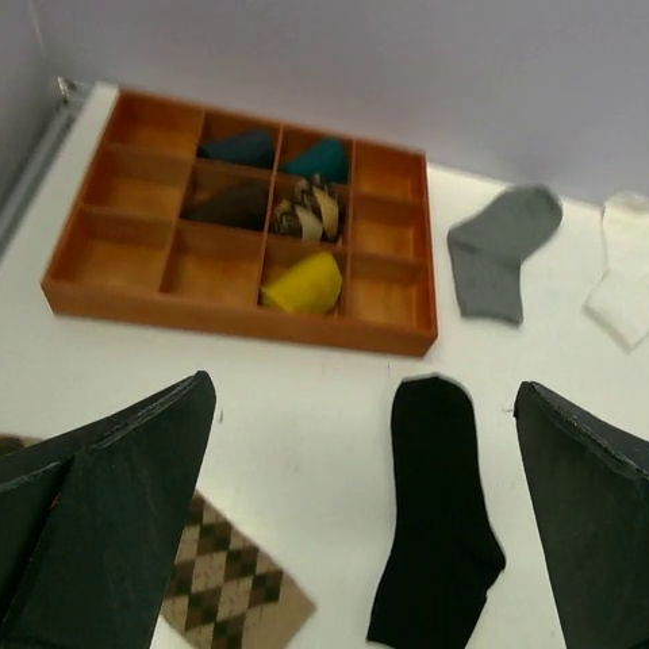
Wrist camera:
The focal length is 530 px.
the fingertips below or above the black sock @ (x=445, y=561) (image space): Above.
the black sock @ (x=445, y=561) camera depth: 0.45 meters.
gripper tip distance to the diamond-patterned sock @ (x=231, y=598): 0.32 meters.
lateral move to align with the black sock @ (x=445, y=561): Right: 0.06 meters.
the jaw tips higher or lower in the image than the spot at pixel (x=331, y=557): Higher.
